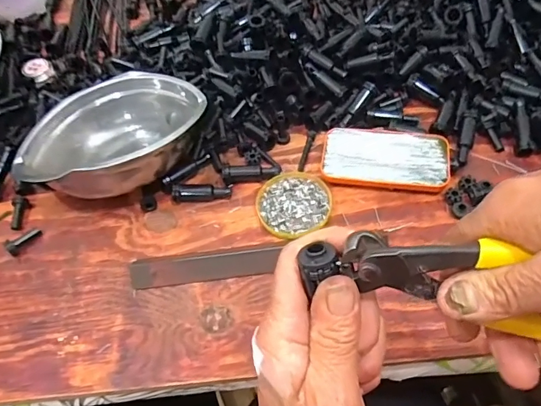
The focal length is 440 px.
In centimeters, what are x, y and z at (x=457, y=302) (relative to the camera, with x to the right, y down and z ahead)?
(8.3, 4.4, 19.1)

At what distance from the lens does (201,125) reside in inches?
22.48

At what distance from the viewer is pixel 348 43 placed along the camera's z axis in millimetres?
580

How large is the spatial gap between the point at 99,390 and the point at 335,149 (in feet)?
1.158

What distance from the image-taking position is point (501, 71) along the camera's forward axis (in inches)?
22.47

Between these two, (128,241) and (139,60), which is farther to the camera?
(139,60)

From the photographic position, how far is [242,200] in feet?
1.694

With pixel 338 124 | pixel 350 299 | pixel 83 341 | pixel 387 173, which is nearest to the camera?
pixel 350 299

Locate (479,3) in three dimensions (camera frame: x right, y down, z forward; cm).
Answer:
(29.5, -28.2, 60.9)

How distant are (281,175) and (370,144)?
0.113 m

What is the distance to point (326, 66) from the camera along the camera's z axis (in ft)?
1.906

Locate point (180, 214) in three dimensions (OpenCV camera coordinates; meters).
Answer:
(-0.104, 0.013, 0.519)

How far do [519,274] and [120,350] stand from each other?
0.375 meters

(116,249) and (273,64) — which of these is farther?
(273,64)

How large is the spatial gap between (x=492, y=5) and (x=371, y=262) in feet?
1.884

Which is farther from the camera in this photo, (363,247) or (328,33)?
(328,33)

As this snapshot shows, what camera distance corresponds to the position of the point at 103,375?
42.2cm

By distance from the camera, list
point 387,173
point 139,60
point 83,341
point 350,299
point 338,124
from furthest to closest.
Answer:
point 139,60
point 338,124
point 387,173
point 83,341
point 350,299

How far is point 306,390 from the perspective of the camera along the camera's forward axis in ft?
0.665

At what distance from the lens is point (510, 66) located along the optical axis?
57.3 centimetres

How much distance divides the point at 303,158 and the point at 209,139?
4.79 inches

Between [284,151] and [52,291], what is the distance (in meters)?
0.304

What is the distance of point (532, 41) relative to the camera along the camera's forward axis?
0.598 meters
